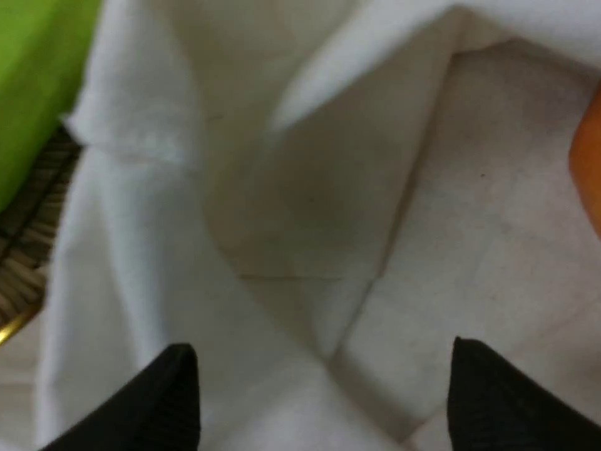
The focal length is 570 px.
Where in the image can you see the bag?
(332, 187)

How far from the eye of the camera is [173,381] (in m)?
0.088

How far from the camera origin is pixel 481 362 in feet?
0.317

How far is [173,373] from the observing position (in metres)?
0.090

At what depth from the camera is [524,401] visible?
0.084 metres

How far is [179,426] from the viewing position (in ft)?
0.301
